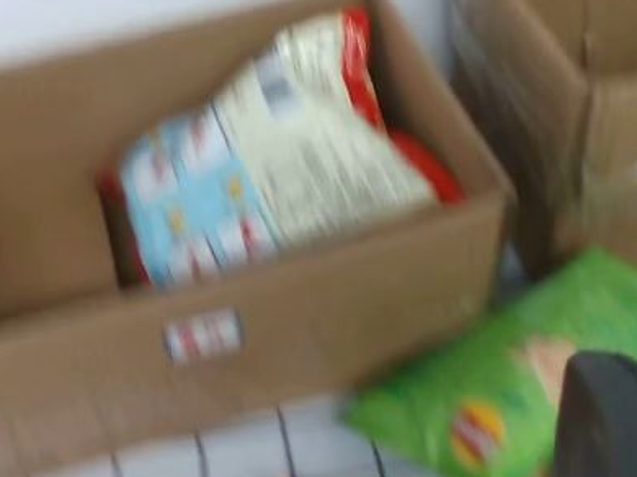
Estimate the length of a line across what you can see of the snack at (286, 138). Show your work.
Physical size ~ 17.3 cm
Edge pixels: (120, 191), (379, 110)
Size in pixels = sqrt((379 - 120)**2 + (191 - 110)**2) = 271 px
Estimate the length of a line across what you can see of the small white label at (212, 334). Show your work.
Physical size ~ 3.9 cm
Edge pixels: (166, 345), (241, 328)
Size in pixels = sqrt((241 - 166)**2 + (345 - 328)**2) = 77 px
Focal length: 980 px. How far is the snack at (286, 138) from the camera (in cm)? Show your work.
Distance from the camera = focal length * physical size / size in pixels = 980 * 17.3 / 271 = 62.6 cm
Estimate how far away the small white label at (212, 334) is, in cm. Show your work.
Distance from the camera = focal length * physical size / size in pixels = 980 * 3.9 / 77 = 49.6 cm
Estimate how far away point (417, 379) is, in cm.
53.3
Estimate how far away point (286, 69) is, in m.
0.606
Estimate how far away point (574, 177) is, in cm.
53.3
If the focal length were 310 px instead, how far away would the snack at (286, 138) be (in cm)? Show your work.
Distance from the camera = focal length * physical size / size in pixels = 310 * 17.3 / 271 = 19.8 cm
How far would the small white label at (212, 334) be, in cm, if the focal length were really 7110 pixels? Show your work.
Distance from the camera = focal length * physical size / size in pixels = 7110 * 3.9 / 77 = 360.1 cm
